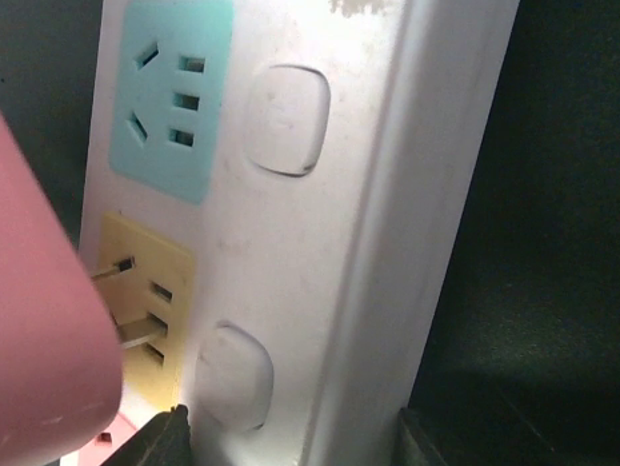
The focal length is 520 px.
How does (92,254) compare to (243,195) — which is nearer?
(243,195)

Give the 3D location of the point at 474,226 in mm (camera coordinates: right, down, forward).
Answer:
(27, -1, 88)

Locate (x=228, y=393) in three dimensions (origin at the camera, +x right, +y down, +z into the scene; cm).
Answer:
(-1.4, 2.7, 8.5)

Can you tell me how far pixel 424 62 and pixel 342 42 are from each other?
1.1 cm

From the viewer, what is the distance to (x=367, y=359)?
3.01 inches

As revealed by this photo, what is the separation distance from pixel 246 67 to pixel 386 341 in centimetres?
4.7

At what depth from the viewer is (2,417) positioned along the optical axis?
0.061m

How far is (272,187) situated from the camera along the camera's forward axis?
0.256 feet

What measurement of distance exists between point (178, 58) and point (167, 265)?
0.037m

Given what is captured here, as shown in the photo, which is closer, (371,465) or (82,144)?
(371,465)

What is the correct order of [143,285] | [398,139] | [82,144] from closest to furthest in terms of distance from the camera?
1. [398,139]
2. [143,285]
3. [82,144]

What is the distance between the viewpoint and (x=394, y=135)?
0.067 meters

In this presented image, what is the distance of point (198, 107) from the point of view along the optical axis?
91mm

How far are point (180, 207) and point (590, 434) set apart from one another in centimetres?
7.4

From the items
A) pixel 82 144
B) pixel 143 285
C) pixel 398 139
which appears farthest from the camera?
pixel 82 144

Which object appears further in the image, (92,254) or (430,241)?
(92,254)

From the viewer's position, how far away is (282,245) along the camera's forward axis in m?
0.077

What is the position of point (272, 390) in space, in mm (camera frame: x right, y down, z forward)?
(-6, 24, 79)

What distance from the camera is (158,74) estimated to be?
9.6 centimetres

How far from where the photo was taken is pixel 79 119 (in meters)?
0.178

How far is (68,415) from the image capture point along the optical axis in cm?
6.6

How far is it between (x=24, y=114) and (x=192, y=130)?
0.513ft
